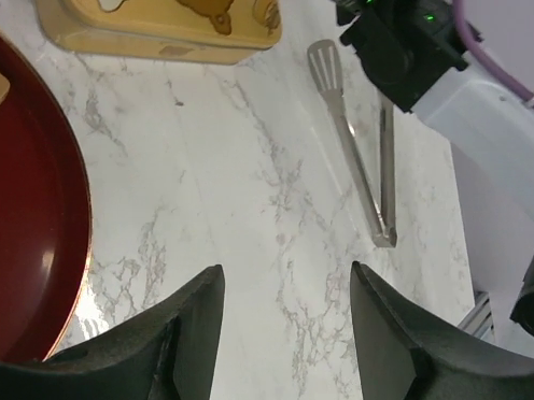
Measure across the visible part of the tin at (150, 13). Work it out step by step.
Actual size ≈ 18.8 cm
Opposite edges: (37, 13), (279, 13)
Apparent size = 279 − 37 = 242 px
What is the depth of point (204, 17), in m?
0.32
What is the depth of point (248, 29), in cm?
34.6
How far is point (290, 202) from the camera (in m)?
0.46
